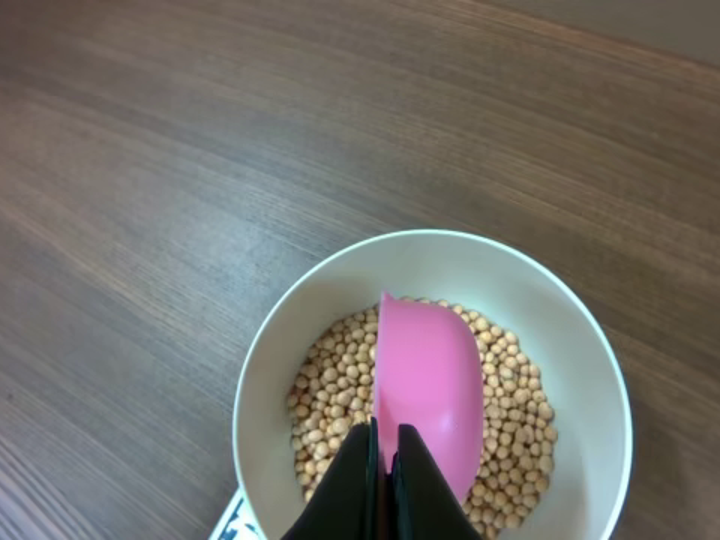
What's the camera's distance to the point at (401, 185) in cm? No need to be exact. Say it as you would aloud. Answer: thirty-seven centimetres
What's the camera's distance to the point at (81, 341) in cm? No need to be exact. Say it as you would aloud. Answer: thirty-seven centimetres
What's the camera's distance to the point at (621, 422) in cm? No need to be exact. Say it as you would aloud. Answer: nineteen centimetres
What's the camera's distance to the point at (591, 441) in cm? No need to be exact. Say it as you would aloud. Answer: twenty-one centimetres
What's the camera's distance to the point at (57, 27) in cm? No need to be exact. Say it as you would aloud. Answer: fifty-two centimetres
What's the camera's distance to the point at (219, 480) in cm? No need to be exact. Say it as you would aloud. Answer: thirty-one centimetres
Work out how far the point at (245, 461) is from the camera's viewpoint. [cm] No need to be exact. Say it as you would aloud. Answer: twenty-one centimetres
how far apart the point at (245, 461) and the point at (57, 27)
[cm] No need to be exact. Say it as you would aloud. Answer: fifty-three centimetres
